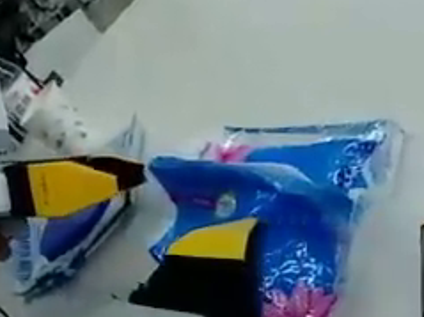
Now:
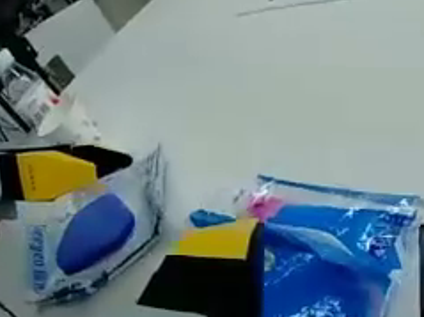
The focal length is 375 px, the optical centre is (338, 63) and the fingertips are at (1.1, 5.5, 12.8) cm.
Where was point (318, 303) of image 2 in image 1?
[282, 249]
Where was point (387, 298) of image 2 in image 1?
[351, 226]
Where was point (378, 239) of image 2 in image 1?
[347, 170]
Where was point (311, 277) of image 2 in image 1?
[273, 217]
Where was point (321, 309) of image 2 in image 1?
[286, 255]
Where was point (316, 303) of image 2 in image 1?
[280, 249]
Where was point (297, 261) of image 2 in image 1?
[260, 202]
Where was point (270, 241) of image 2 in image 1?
[234, 187]
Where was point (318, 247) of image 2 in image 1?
[278, 180]
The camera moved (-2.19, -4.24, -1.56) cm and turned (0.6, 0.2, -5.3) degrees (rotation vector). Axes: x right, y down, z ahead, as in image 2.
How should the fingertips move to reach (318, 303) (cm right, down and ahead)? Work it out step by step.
Match in image 1: (282, 249)
Lens distortion: too large to triangulate
Depth: about 15.8 cm
Right of the camera: about -1.0 cm
Down from the camera: about 11.9 cm
From the fingertips = (right, down, depth) - fingertips = (-1.0, 11.9, 15.8) - (1.1, 5.5, 12.8) = (-2.1, 6.4, 3.0) cm
Would the fingertips close on that exact spot? no
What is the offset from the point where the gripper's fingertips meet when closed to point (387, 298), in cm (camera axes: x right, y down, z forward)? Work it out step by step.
Match in image 1: (351, 226)
Lens distortion: too large to triangulate
Depth: about 13.8 cm
Right of the camera: about 2.1 cm
Down from the camera: about 10.2 cm
From the fingertips = (right, down, depth) - fingertips = (2.1, 10.2, 13.8) - (1.1, 5.5, 12.8) = (1.0, 4.7, 1.0) cm
Would the fingertips close on that exact spot? no
